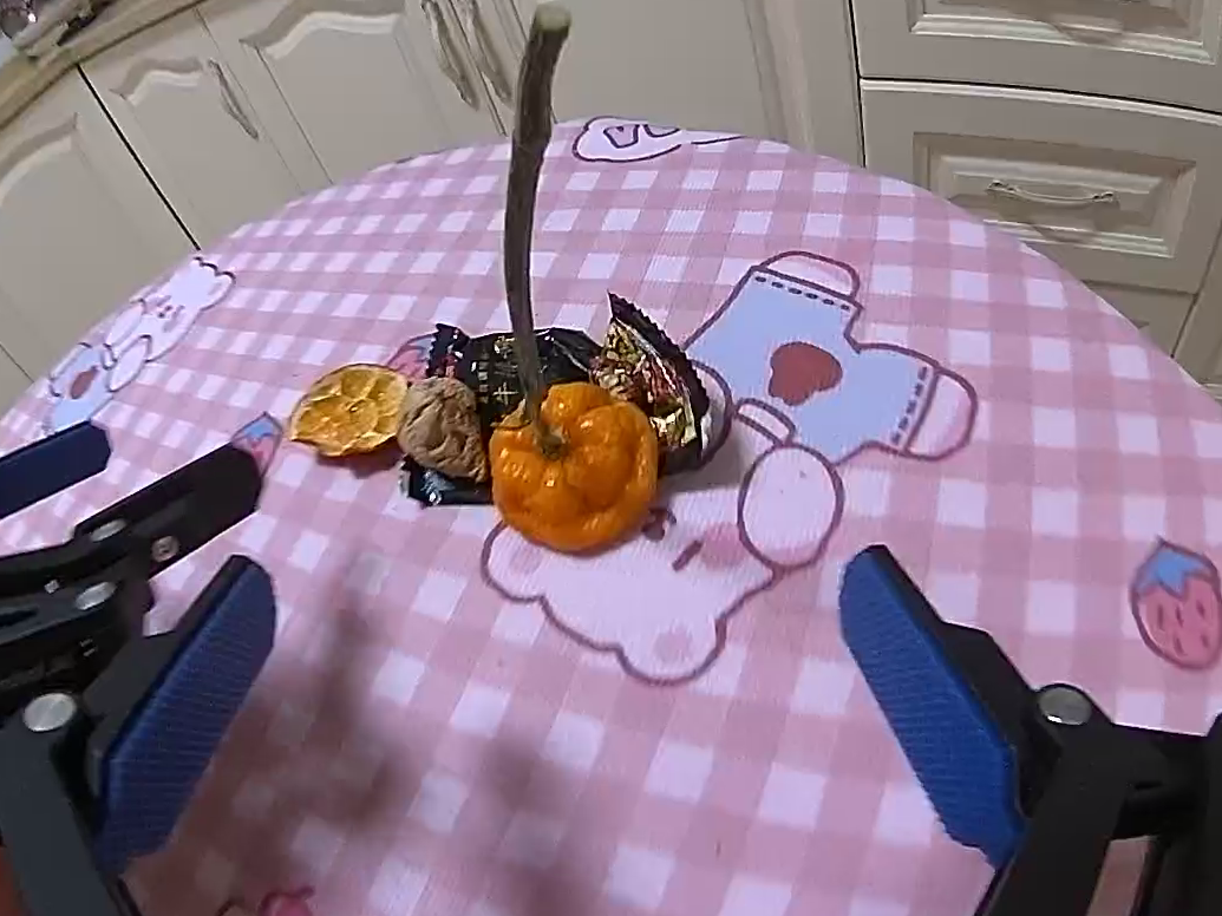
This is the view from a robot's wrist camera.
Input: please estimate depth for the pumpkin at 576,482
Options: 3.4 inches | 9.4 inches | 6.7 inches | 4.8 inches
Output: 6.7 inches
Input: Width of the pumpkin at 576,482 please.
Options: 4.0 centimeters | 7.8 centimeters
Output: 4.0 centimeters
